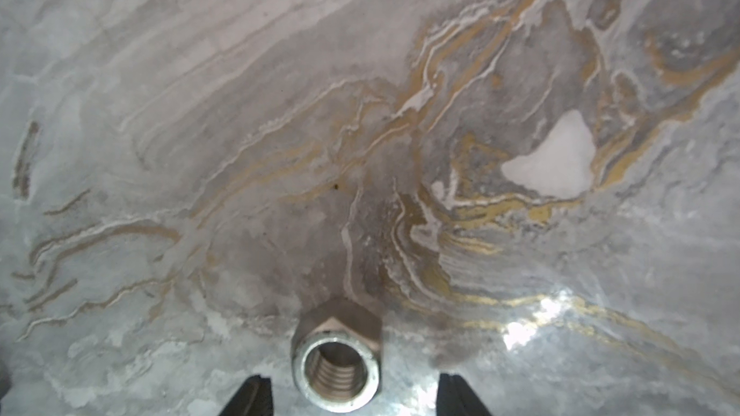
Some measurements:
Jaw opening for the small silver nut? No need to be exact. roughly 2 cm
